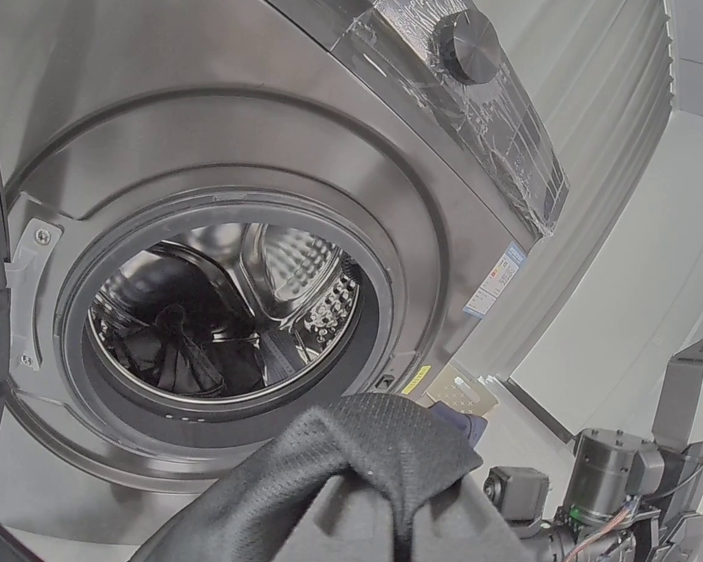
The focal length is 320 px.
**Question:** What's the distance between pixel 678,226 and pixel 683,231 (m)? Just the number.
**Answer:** 0.05

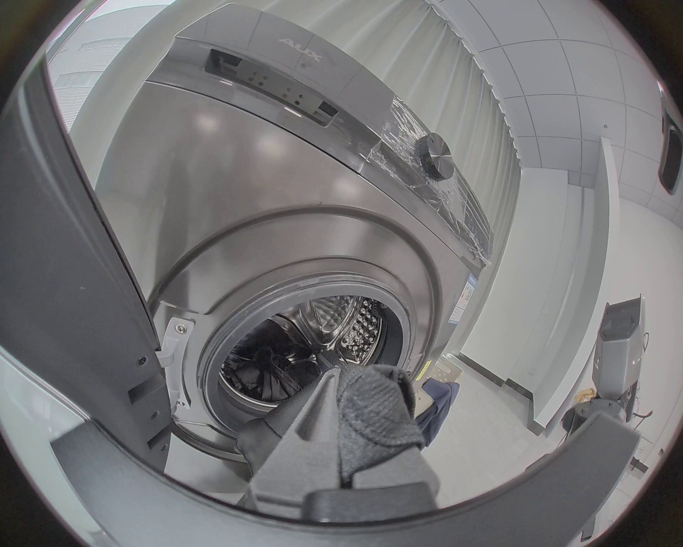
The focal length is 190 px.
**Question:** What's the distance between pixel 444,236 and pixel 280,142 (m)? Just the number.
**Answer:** 0.23

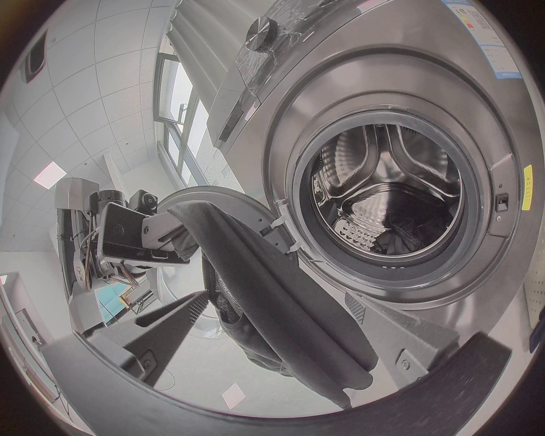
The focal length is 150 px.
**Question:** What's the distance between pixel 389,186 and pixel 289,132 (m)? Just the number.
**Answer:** 0.37

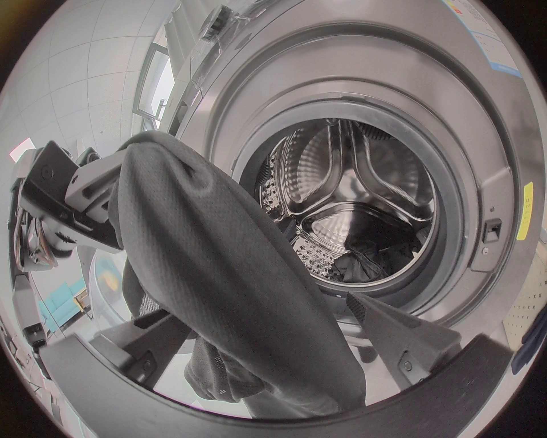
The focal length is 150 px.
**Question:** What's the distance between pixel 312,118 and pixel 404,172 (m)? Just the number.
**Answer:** 0.34

